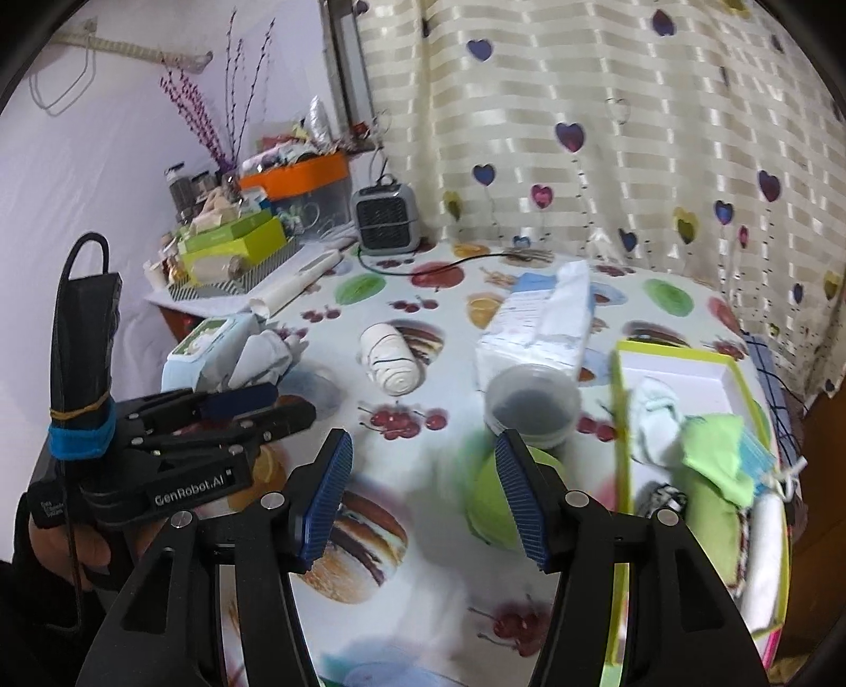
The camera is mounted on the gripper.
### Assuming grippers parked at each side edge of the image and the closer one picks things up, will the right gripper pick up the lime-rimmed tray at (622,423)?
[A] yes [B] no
A

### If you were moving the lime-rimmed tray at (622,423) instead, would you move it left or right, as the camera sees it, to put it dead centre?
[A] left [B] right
A

